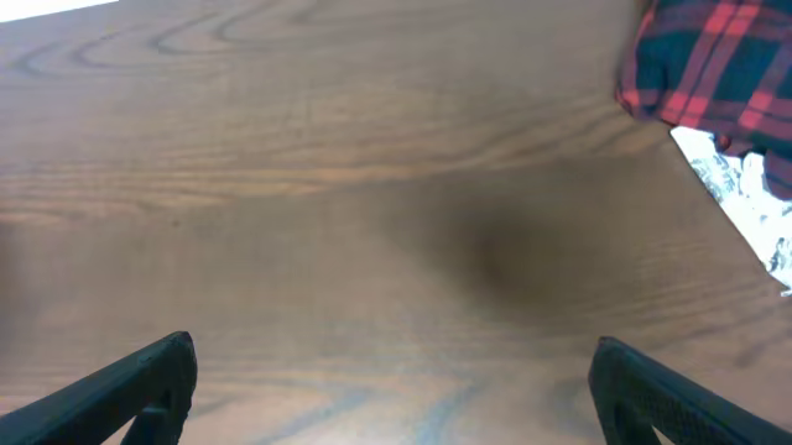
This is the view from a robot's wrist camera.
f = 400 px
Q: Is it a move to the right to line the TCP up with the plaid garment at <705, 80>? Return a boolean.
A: True
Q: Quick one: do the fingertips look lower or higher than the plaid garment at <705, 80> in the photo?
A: The fingertips are lower in the photo.
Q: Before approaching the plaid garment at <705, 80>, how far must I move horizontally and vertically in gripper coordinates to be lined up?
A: Move 24.5 centimeters right and 4.2 centimeters up.
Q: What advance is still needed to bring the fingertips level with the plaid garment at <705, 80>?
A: Around 26.1 centimeters forward.
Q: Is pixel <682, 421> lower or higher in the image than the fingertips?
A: In the image, pixel <682, 421> appears lower than the fingertips.
